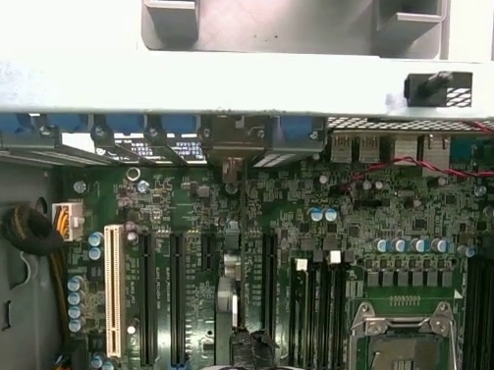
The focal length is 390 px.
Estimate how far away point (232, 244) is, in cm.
19.5
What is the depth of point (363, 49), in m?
0.271
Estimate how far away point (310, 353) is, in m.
0.266
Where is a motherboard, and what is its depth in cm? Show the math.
Pixel: (329, 253)
Endpoints: (68, 264), (469, 275)
Size in pixels = sqrt((469 - 68)**2 + (275 - 264)**2) = 401 px
Physical size ~ 27.6 cm
Distance from the camera = focal length * physical size / size in pixels = 390 * 27.6 / 401 = 26.8 cm
